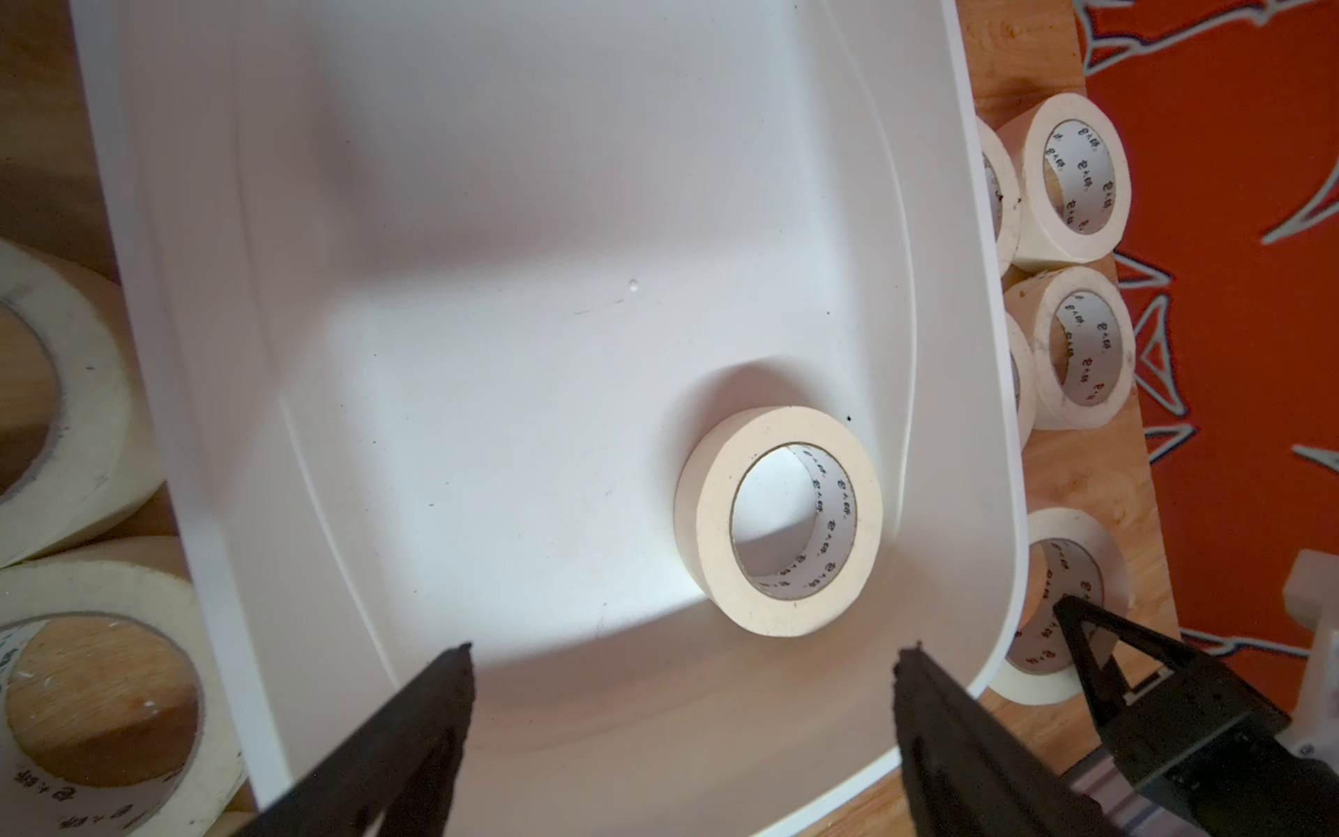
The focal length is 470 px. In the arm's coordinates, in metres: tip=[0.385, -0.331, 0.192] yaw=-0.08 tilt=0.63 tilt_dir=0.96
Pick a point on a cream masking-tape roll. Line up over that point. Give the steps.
Cream masking-tape roll: pixel (788, 600)
Going straight down, the gripper lands at: (568, 527)
Error right in the image ≈ 0.112 m
Error up in the image ≈ -0.038 m
Image right, in the arm's axes = (cos(yaw), sin(yaw)) = (cos(-0.08), sin(-0.08)) = (0.997, -0.080)
Image up, in the arm's axes = (-sin(yaw), cos(yaw)) = (0.080, 0.997)
Move = error right * image right + error up * image up = 0.112 * (0.997, -0.080) + (-0.038) * (0.080, 0.997) = (0.109, -0.047) m
Goal = tip + move = (0.385, -0.331) + (0.109, -0.047) = (0.494, -0.378) m
Length of the move = sqrt(0.109^2 + (-0.047)^2) = 0.119 m
Lined up already (within 0.02 m)? 0.119 >= 0.02, so no
